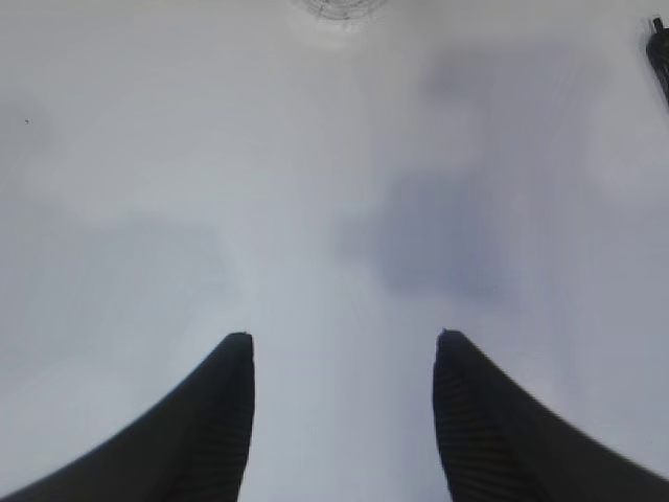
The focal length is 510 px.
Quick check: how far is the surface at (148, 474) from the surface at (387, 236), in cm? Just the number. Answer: 22.4
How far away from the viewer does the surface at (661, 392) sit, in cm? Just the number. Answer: 27.4
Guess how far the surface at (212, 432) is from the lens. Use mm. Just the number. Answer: 85
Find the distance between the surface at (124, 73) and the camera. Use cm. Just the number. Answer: 29.2
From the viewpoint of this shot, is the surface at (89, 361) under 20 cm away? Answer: No
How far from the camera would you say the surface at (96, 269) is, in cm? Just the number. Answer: 27.3
